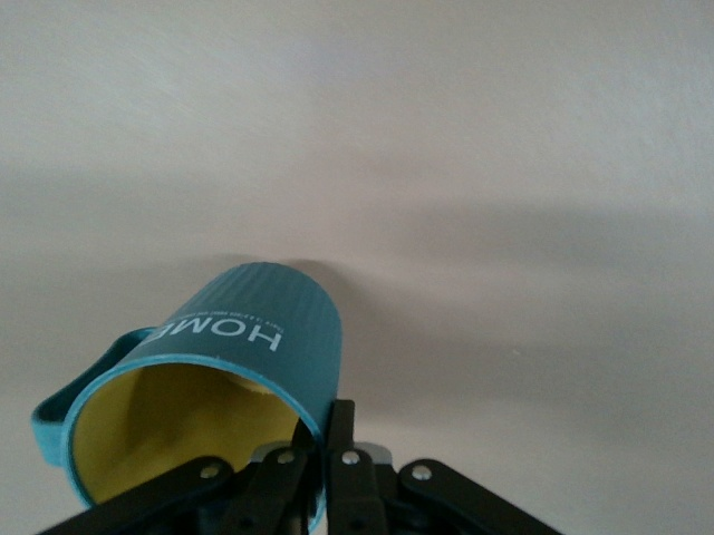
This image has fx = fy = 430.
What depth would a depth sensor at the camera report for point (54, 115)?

224 millimetres

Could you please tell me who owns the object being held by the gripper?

Sorry, the photo can't show that.

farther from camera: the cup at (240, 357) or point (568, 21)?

point (568, 21)

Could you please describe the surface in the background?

A plain, pale, slightly shiny surface with soft shadows.

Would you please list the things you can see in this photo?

A blue mug with a yellow inside, and a black gripper.

